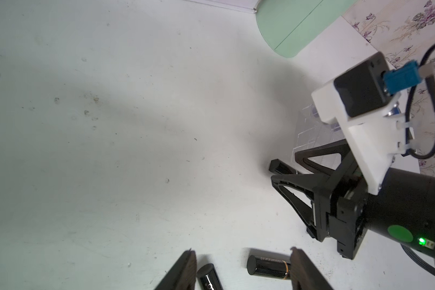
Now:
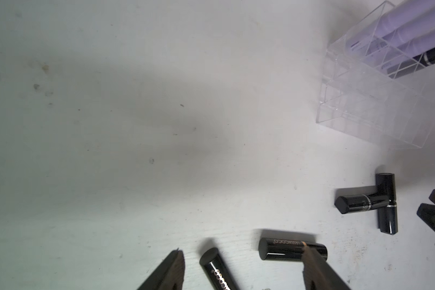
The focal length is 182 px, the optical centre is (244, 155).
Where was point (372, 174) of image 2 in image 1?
hidden
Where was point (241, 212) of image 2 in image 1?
[234, 231]
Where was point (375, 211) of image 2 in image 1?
[335, 239]
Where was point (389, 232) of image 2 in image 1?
[349, 257]
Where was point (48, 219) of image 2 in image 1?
[71, 225]
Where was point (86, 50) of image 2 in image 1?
[130, 91]
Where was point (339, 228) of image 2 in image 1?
[310, 252]
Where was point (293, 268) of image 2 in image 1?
[275, 286]
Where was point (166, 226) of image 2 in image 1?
[172, 239]
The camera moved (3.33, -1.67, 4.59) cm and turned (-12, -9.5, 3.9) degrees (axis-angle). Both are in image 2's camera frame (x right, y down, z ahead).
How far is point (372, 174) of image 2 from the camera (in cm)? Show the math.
In image 1: hidden, so can't triangulate
Estimated depth ≈ 26.0 cm
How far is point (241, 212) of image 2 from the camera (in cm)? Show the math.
In image 1: (234, 231)
Lens distortion: small
Without the rotation = (234, 231) rotated by (12, 9.5, -3.9) degrees = (268, 189)
Parallax in x = 268 - 241 = 27 px
Pixels from centre = 268 - 244 = 24 px
Depth = (focal length · move right - pixels from centre · move ahead) / parallax = (182 · 3.33 - 24 · 4.59) / 27 = (606.06 - 110.16) / 27 = 495.9 / 27 = 18.4 cm
